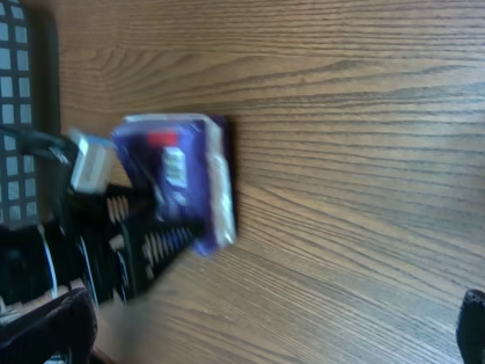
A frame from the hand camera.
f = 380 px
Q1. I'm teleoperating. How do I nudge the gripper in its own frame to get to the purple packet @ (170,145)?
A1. 9.9 cm to the left, 5.2 cm down, 25.7 cm forward

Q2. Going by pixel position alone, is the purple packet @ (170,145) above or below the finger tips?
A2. Above

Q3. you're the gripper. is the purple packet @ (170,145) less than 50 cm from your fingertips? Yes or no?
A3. Yes

